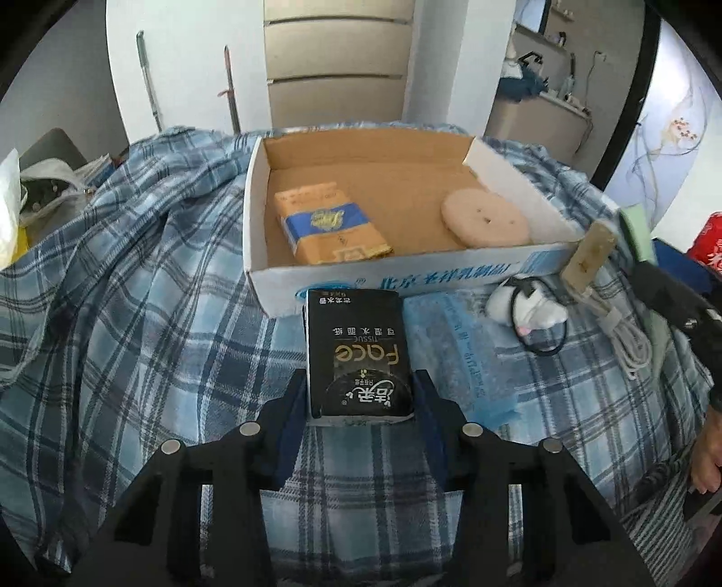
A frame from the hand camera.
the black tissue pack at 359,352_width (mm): 45
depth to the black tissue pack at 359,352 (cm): 12
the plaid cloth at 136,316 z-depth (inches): 6
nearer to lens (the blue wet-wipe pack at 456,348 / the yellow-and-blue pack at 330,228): blue wet-wipe pack
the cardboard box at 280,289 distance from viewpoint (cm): 13
